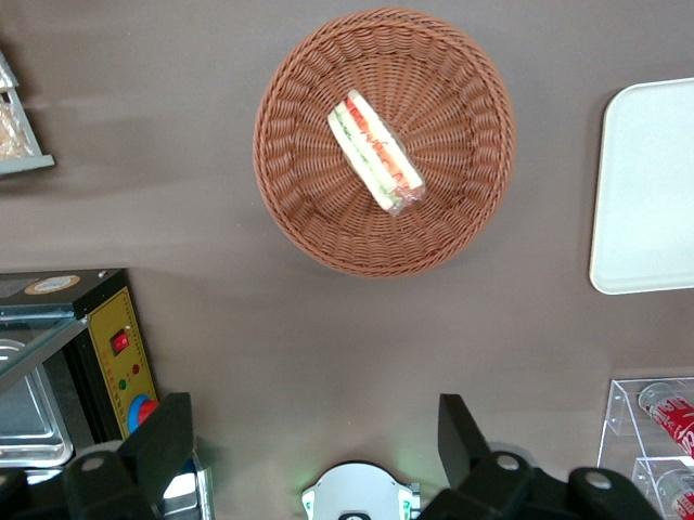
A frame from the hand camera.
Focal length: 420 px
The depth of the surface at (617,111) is 49.3 centimetres.
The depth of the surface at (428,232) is 53.4 centimetres.
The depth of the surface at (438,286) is 58.4 centimetres.
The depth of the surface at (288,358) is 63.3 centimetres.
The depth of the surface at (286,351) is 63.0 centimetres.
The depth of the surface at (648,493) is 68.1 centimetres.
